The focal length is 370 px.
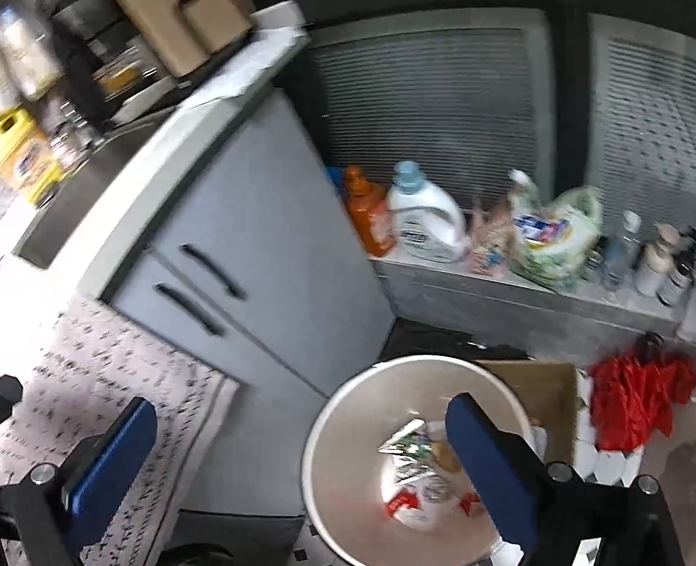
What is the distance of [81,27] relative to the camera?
1.578 feet

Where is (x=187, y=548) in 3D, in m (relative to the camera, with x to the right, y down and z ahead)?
(-0.285, 0.503, 0.505)

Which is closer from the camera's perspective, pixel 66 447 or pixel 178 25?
pixel 66 447

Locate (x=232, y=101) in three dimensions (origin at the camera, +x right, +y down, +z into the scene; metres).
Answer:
(-0.148, -0.247, 0.434)

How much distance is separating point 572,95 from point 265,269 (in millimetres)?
592

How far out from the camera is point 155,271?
0.403 m

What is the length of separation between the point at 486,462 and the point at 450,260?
0.762 m

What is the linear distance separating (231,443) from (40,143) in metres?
0.769

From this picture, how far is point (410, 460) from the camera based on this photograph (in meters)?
0.503

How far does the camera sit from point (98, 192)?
2.076ft

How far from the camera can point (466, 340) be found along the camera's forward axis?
1.056m

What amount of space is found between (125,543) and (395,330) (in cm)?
93.4

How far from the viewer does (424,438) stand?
0.514 meters

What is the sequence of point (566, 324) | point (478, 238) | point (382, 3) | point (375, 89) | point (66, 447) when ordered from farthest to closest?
point (566, 324), point (478, 238), point (375, 89), point (382, 3), point (66, 447)

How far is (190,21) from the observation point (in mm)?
393

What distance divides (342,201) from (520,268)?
410 millimetres

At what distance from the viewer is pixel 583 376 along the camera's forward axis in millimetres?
902

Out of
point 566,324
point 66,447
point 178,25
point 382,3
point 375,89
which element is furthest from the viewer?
point 566,324

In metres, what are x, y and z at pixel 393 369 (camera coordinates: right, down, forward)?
(0.052, 0.096, 0.397)

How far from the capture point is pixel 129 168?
15.78 inches

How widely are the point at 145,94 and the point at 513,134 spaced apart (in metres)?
0.614

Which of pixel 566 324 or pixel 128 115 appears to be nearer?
pixel 128 115

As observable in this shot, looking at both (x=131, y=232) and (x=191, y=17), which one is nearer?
(x=131, y=232)
